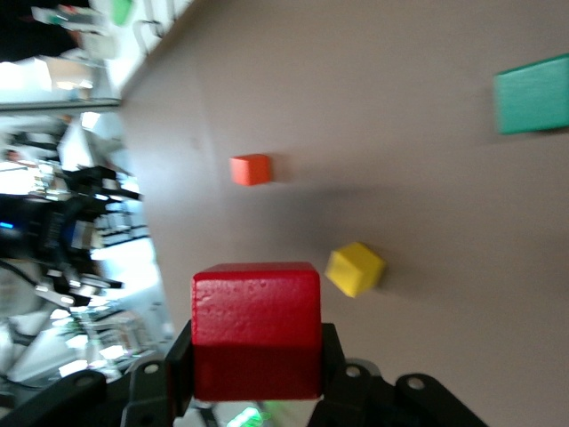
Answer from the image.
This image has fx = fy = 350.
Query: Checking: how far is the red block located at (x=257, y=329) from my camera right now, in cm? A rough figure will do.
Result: It's 14 centimeters away.
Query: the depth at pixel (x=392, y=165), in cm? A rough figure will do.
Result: About 43 centimeters.
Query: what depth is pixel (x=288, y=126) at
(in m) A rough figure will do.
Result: Somewhere near 0.57 meters.
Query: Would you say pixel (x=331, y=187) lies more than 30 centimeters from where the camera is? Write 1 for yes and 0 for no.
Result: 1
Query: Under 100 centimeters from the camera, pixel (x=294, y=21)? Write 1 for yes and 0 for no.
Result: 1
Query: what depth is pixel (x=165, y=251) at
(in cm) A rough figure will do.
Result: Somewhere near 133 centimeters.
